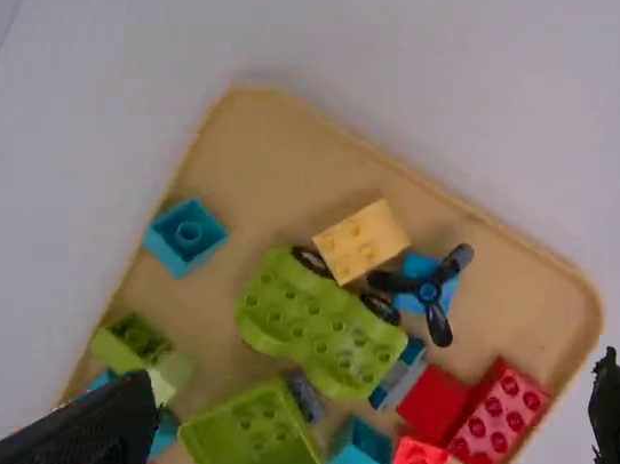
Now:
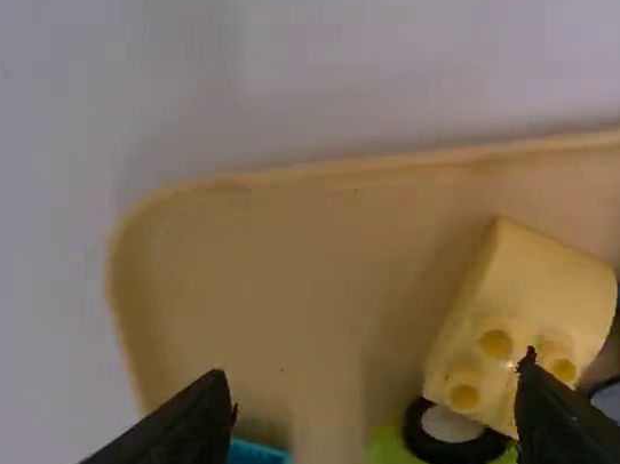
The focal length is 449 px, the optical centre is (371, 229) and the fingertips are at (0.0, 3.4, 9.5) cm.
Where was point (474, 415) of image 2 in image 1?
[327, 259]
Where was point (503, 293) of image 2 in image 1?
[366, 219]
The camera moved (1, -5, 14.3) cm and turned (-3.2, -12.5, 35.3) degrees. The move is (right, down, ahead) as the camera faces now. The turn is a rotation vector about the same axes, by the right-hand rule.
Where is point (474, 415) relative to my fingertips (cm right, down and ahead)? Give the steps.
Match in image 1: (327, 259)
Lens distortion: small
Without the rotation = (327, 259) rotated by (3.2, 12.5, -35.3) degrees = (437, 226)
Disparity in y = 226 - 415 = -189 px
Pixels from centre = 226 - 229 = -3 px
Depth = (focal length * move down - pixels from centre * move ahead) / disparity = (449 * (-5) - (-3) * 14.3) / (-189) = (-2245 - (-42.9)) / (-189) = -2202.1 / (-189) = 11.7 cm
Right of the camera = (x - centre x) * depth / focal length = (474 - 371) * 11.7 / 449 = 2.7 cm
Down from the camera = (y - centre y) * depth / focal length = (415 - 229) * 11.7 / 449 = 4.8 cm
Offset = (right, down, depth) - fingertips = (2.7, 4.8, 11.7) - (0.0, 3.4, 9.5) = (2.7, 1.4, 2.2) cm
Is that point where the fingertips would close? no
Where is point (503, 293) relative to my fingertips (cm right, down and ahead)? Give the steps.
Match in image 1: (366, 219)
Lens distortion: small
Without the rotation = (366, 219) rotated by (3.2, 12.5, -35.3) degrees = (447, 170)
Disparity in y = 170 - 293 = -123 px
Pixels from centre = 170 - 229 = -59 px
Depth = (focal length * move down - pixels from centre * move ahead) / disparity = (449 * (-5) - (-59) * 14.3) / (-123) = (-2245 - (-843.7)) / (-123) = -1401.3 / (-123) = 11.4 cm
Right of the camera = (x - centre x) * depth / focal length = (503 - 371) * 11.4 / 449 = 3.4 cm
Down from the camera = (y - centre y) * depth / focal length = (293 - 229) * 11.4 / 449 = 1.6 cm
Offset = (right, down, depth) - fingertips = (3.4, 1.6, 11.4) - (0.0, 3.4, 9.5) = (3.4, -1.8, 1.9) cm
Is that point where the fingertips would close? no
